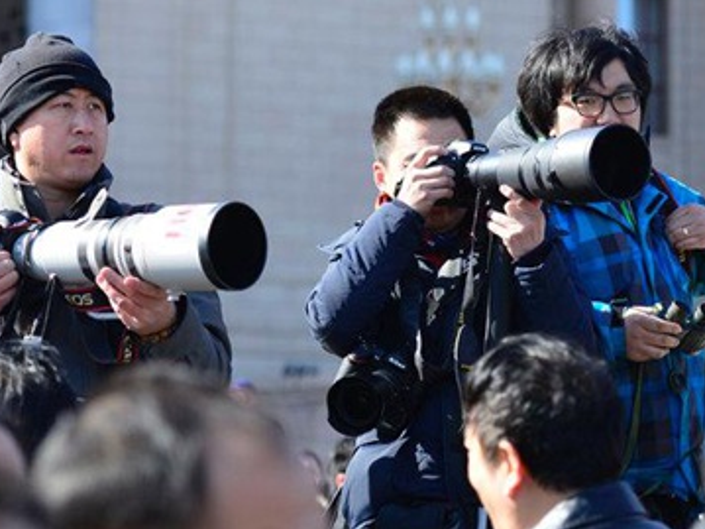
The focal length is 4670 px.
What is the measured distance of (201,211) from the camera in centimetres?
891

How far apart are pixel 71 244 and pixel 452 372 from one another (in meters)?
1.41

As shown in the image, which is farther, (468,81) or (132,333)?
(468,81)

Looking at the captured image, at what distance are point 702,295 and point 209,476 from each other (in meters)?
6.59

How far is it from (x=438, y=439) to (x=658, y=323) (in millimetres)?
566

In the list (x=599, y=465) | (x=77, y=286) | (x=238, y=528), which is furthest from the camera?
(x=77, y=286)

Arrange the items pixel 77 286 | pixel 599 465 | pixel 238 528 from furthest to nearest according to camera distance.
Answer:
pixel 77 286 > pixel 599 465 > pixel 238 528

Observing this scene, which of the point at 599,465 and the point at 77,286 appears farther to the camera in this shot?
the point at 77,286

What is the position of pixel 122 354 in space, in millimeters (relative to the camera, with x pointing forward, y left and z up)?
(10430, 512, -201)

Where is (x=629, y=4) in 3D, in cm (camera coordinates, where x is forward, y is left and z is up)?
(6497, -385, 361)

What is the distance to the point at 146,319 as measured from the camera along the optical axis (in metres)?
9.68

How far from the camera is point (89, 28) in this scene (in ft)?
171

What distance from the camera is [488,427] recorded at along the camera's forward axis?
8.41 metres

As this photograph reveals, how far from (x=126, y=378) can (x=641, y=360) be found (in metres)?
5.49

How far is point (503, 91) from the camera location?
56697 millimetres

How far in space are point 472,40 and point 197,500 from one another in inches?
1970

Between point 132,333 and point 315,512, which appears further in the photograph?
point 132,333

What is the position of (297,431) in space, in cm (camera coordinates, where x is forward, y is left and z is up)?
(4998, 59, -178)

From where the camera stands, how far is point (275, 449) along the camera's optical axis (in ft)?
17.2

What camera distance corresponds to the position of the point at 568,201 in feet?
31.8

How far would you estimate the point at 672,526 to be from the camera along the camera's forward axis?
11.0 meters

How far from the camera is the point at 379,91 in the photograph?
184 ft

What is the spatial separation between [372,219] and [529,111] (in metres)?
1.20
